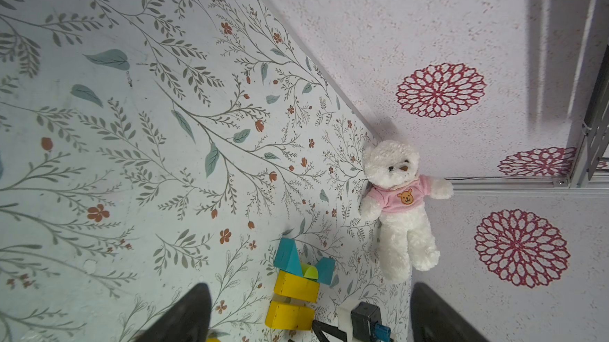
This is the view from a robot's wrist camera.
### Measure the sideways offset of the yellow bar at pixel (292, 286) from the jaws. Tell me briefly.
For the yellow bar at pixel (292, 286): 0.035 m left.

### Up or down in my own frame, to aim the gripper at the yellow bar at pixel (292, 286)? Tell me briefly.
Shift down.

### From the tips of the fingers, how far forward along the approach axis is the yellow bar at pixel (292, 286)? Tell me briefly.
Estimated 0.172 m.

